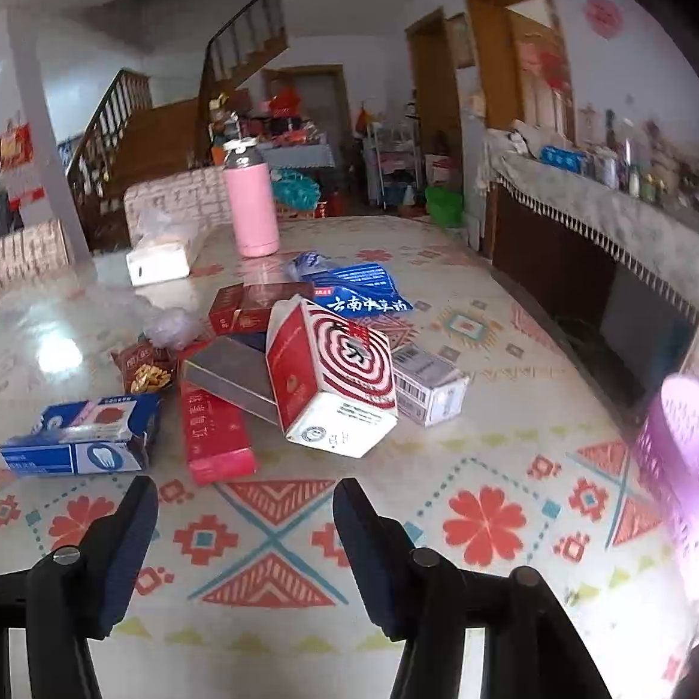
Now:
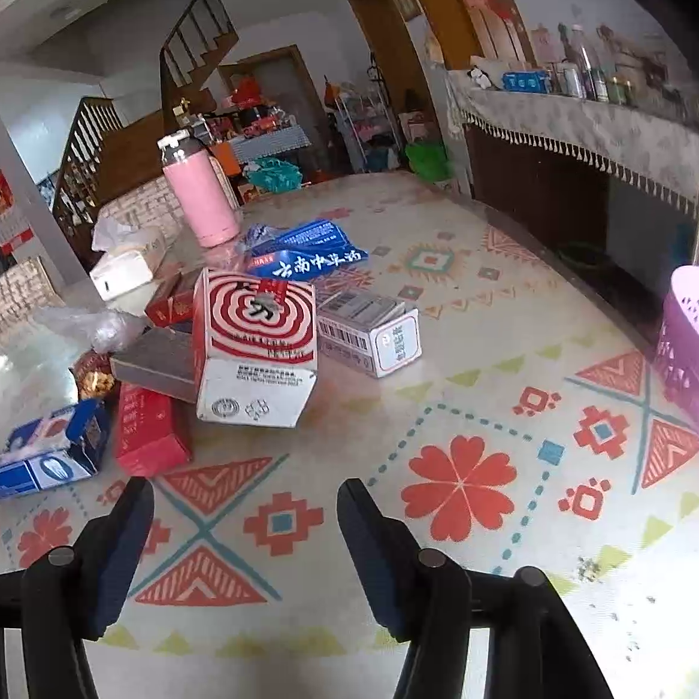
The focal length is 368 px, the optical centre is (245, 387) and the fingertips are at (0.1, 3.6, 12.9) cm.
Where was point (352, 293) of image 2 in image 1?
[417, 350]
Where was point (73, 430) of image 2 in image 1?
[136, 423]
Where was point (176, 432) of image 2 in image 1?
[252, 446]
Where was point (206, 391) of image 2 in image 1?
[306, 418]
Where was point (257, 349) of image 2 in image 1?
[357, 390]
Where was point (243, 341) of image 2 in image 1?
[346, 380]
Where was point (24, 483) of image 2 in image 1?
[59, 464]
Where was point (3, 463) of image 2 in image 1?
[42, 442]
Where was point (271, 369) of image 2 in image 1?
[365, 410]
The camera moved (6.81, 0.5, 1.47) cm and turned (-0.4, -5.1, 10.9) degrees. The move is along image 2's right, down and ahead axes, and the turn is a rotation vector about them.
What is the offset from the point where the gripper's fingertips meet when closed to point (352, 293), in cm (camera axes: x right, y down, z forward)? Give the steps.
Match in image 1: (417, 350)
Lens distortion: too large to triangulate
Estimated depth ≈ 21.3 cm
Right of the camera ≈ 6.6 cm
Down from the camera ≈ -5.8 cm
Offset = (right, down, depth) − fingertips = (6.6, -5.8, 21.3) − (0.1, 3.6, 12.9) = (6.5, -9.4, 8.4) cm
Is that point where the fingertips would close? no
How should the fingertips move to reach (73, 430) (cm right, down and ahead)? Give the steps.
Match in image 1: (136, 423)
Lens distortion: too large to triangulate
Estimated depth ≈ 22.5 cm
Right of the camera ≈ -11.4 cm
Down from the camera ≈ 2.8 cm
Offset = (right, down, depth) − fingertips = (-11.4, 2.8, 22.5) − (0.1, 3.6, 12.9) = (-11.5, -0.8, 9.6) cm
Is that point where the fingertips would close? no
